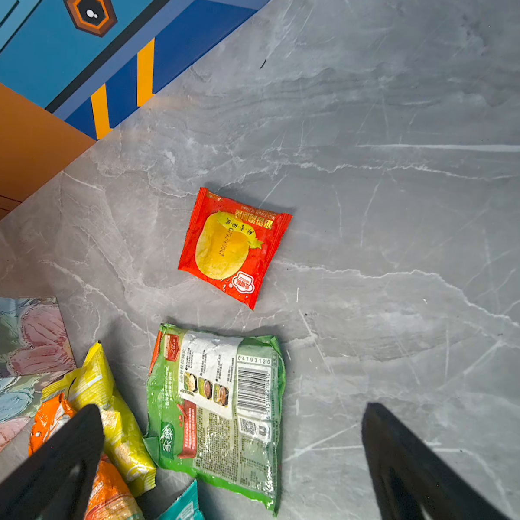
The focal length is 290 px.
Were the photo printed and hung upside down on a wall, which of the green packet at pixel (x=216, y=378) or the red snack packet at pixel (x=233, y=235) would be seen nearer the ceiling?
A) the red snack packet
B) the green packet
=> B
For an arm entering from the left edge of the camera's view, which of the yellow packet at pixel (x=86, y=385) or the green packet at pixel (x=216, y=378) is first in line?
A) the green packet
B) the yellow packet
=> B
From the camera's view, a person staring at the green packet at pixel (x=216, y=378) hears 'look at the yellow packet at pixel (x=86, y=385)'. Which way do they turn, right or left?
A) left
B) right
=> A
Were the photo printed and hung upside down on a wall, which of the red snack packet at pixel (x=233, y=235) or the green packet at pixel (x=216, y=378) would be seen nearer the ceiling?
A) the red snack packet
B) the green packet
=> B
